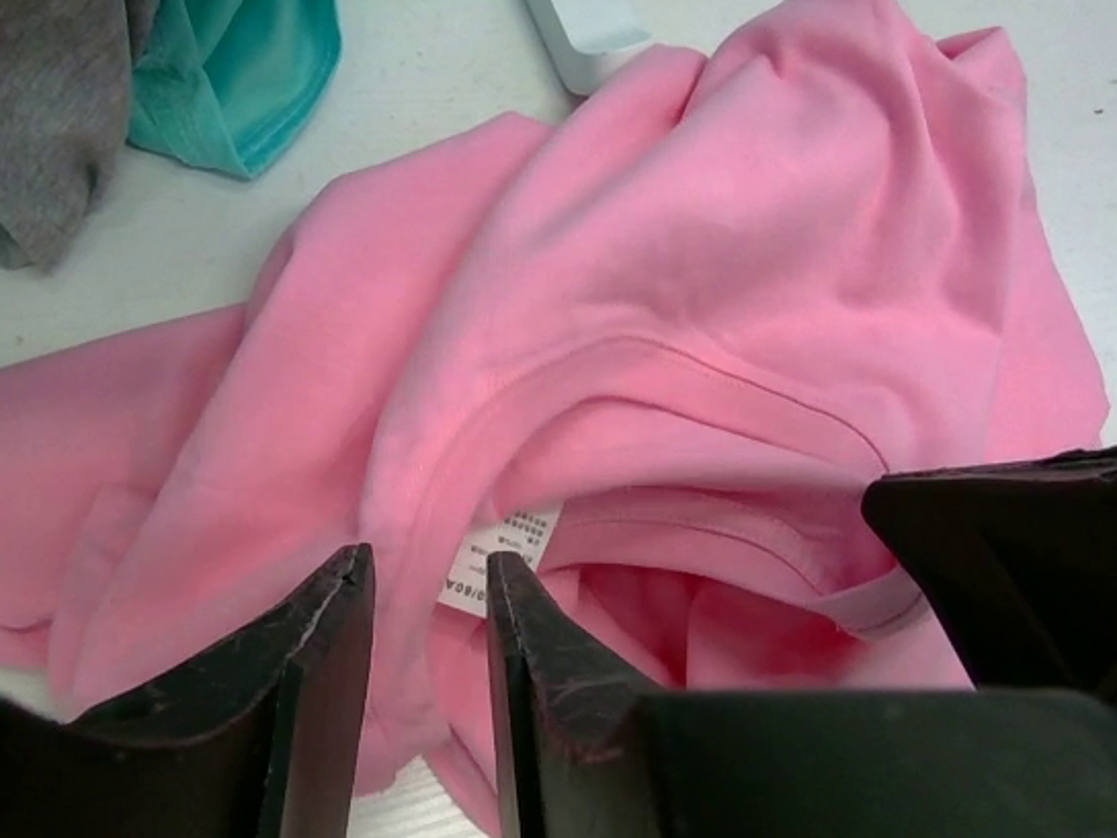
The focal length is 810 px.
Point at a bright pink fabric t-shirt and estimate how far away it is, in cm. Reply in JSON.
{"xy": [742, 294], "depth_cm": 25.3}
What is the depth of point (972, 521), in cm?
17.9
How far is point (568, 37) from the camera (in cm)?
30.2
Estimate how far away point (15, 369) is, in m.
0.247
